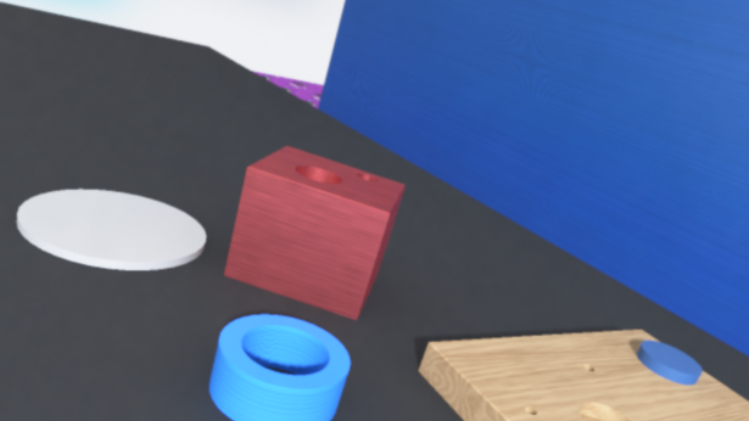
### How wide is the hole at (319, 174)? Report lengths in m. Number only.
0.024

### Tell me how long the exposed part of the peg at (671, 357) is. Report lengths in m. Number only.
0.006

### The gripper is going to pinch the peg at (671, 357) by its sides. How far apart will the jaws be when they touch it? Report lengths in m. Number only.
0.031

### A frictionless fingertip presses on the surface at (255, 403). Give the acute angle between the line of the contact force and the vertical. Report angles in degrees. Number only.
90

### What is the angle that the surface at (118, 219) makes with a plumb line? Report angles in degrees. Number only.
90

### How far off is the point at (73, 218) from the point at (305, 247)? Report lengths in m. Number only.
0.115

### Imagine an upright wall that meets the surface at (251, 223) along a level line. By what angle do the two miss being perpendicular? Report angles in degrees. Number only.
90

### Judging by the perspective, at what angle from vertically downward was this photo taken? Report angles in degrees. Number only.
73

